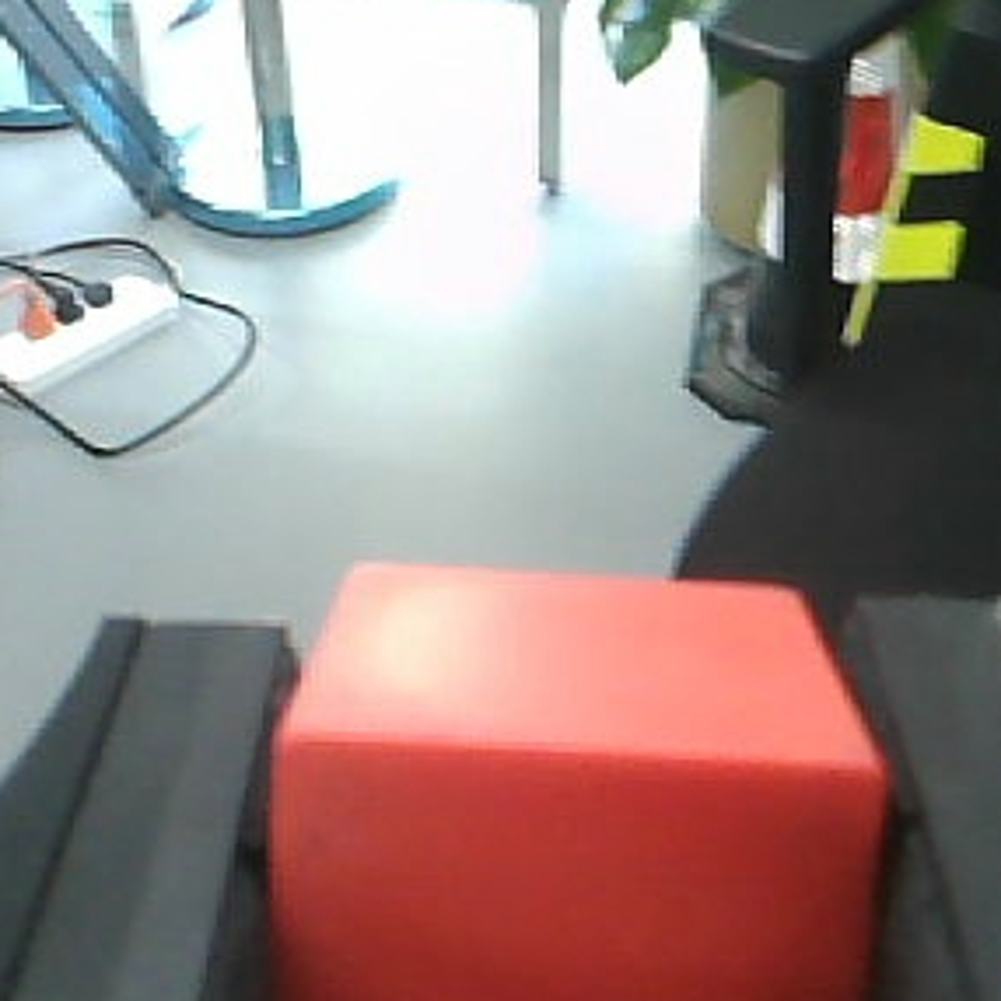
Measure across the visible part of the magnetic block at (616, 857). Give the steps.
True span ≈ 3.1 cm
Endpoints: (271, 857), (883, 857)
Span in pixels = 883 - 271 = 612 px
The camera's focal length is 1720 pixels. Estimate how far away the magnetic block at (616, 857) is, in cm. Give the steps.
Depth = focal length · true span / span in pixels = 1720 · 3.1 / 612 = 8.7 cm
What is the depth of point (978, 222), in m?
1.22
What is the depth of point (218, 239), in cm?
204.9
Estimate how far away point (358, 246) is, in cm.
203.2
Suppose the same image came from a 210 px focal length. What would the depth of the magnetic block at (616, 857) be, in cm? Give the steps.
Depth = focal length · true span / span in pixels = 210 · 3.1 / 612 = 1.1 cm
